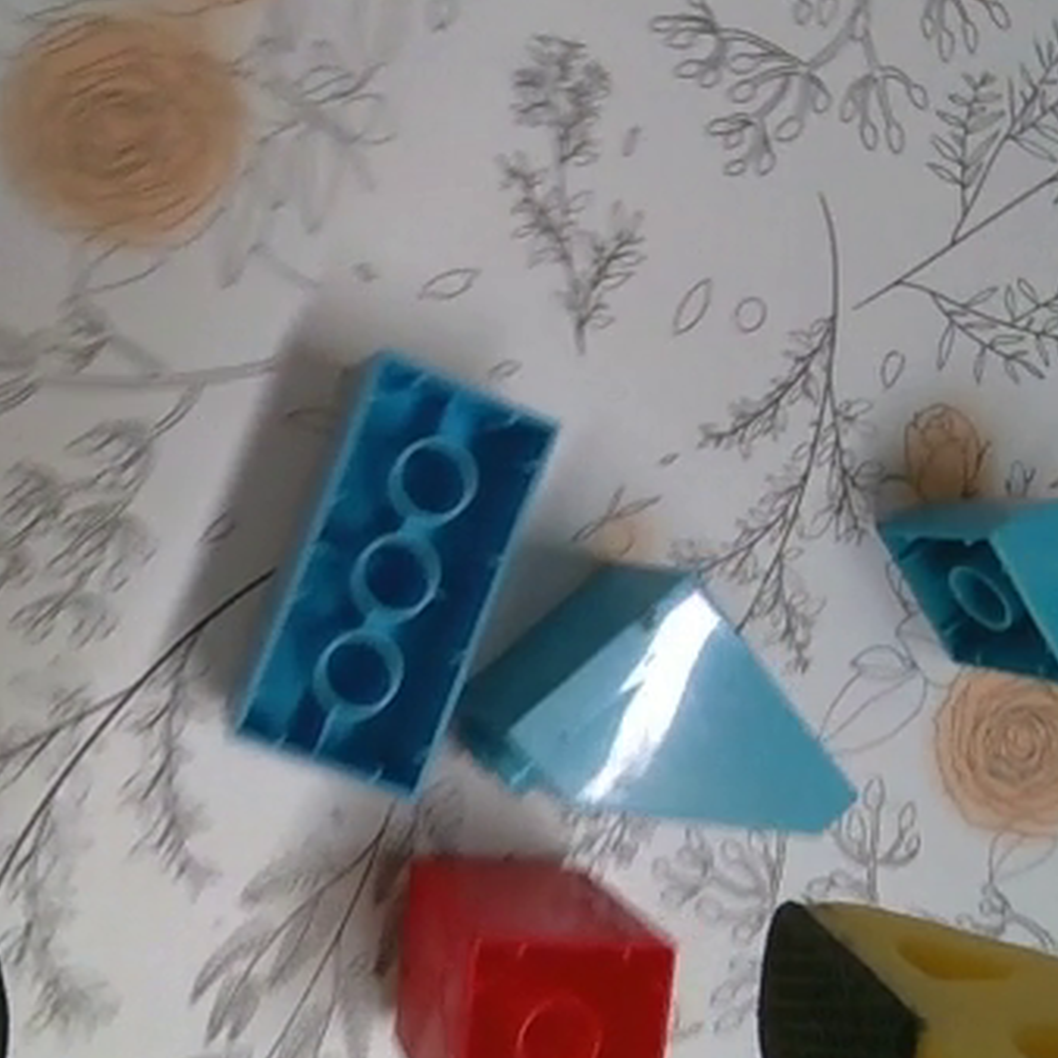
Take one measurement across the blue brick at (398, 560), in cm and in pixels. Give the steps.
Physical span ≈ 6.3 cm
Edge pixels: (321, 763), (466, 386)
Span in the image = √((466 - 321)² + (763 - 386)²) = 404 px
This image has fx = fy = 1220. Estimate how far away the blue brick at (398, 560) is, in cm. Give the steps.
Depth = focal length · physical span / span in the image = 1220 · 6.3 / 404 = 19.0 cm
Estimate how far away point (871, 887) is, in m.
0.229
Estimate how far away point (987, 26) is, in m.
0.230
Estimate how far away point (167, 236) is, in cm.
20.3
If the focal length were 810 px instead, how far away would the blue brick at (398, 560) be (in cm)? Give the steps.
Depth = focal length · physical span / span in the image = 810 · 6.3 / 404 = 12.6 cm
